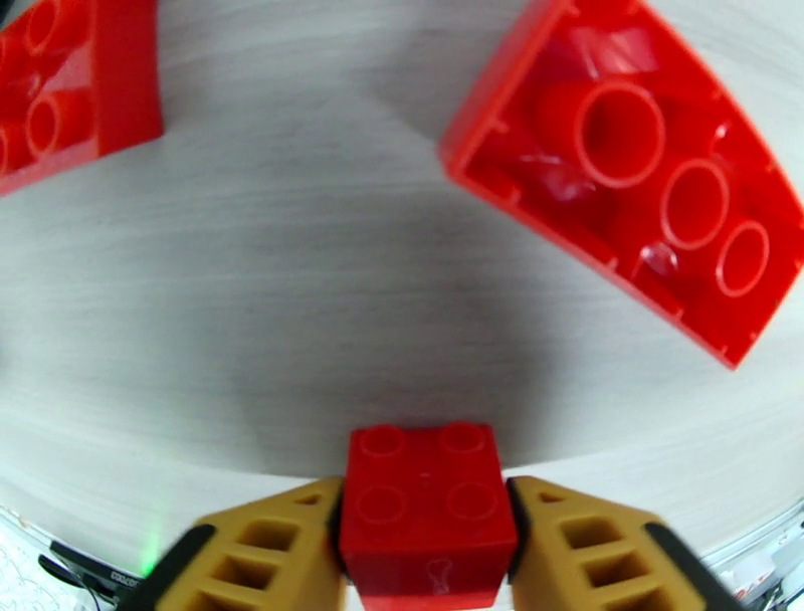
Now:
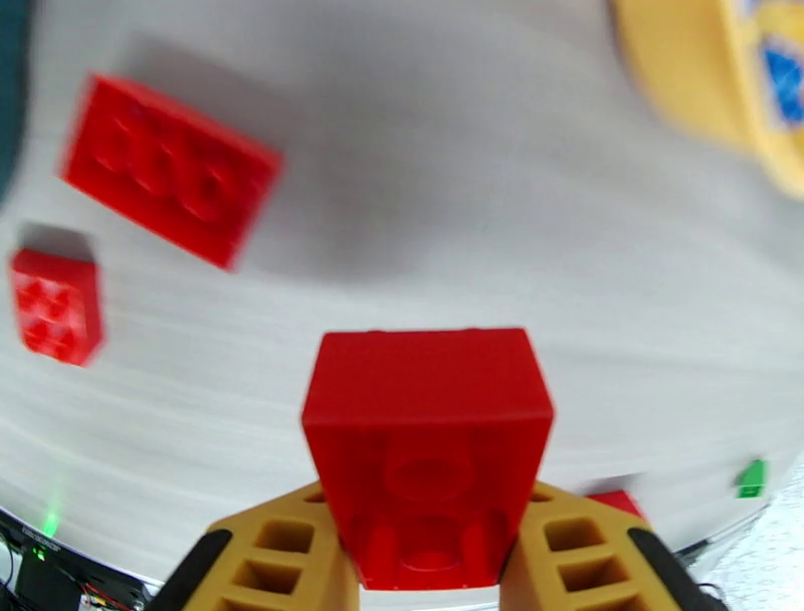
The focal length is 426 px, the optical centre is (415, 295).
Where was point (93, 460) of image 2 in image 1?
[174, 437]
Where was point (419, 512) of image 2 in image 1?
on the gripper
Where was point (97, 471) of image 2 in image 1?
[186, 458]
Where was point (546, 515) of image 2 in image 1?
on the gripper
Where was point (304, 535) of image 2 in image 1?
on the gripper
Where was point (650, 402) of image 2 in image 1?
out of view
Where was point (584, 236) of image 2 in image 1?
out of view
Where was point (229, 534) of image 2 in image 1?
on the gripper
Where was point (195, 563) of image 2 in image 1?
on the gripper
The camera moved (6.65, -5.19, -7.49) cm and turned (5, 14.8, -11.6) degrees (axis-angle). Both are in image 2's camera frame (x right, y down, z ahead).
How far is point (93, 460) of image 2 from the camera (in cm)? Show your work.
Same point in image 1: (174, 437)
Lens distortion: too large to triangulate
Estimated depth ≈ 14.2 cm
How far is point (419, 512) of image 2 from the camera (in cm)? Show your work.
Same point in image 1: it moves with the camera, so can't triangulate
Estimated depth ≈ 5.9 cm
